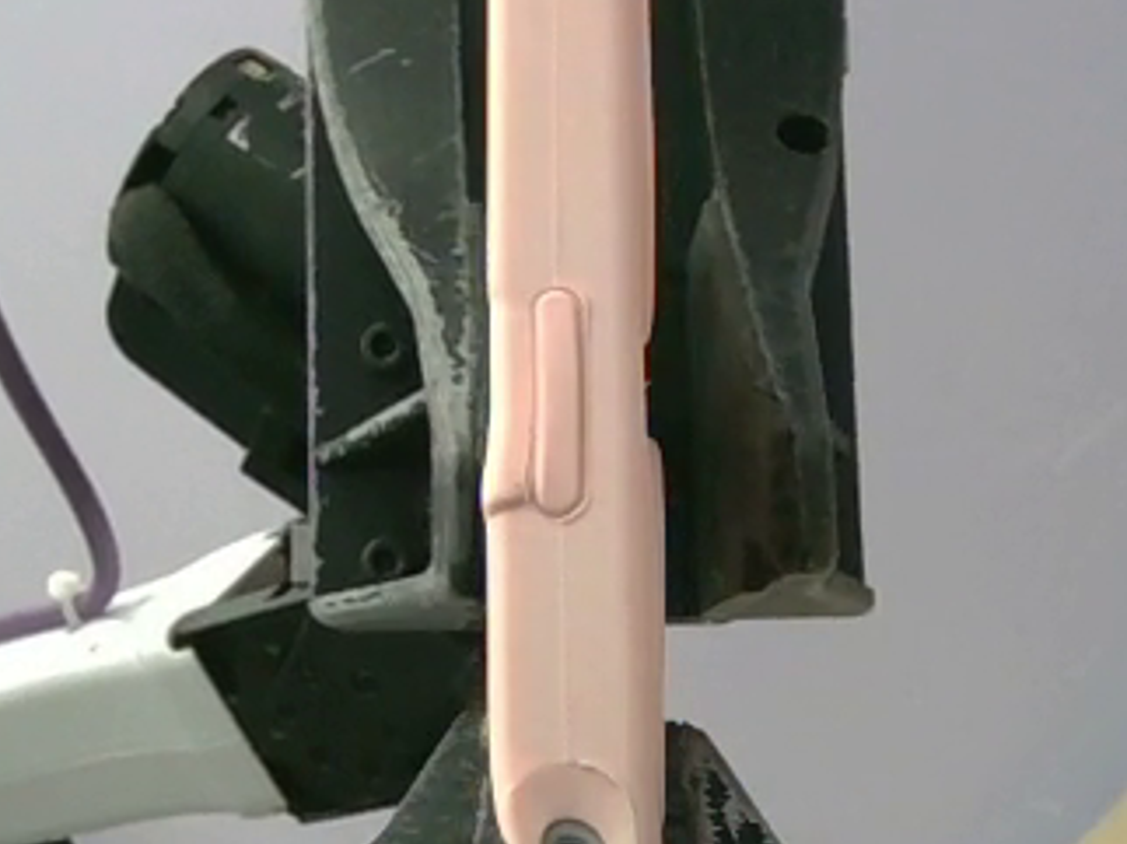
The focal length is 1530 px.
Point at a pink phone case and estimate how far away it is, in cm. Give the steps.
Location: (575, 471)
Opposite edges: (486, 623), (661, 619)
Span in pixels = sqrt((661 - 486)**2 + (623 - 619)**2) = 175 px
Actual span ~ 1.2 cm
Distance from the camera = focal length * actual span / span in pixels = 1530 * 1.2 / 175 = 10.5 cm
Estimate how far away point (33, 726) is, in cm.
40.8
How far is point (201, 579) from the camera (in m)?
0.393
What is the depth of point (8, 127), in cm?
79.5
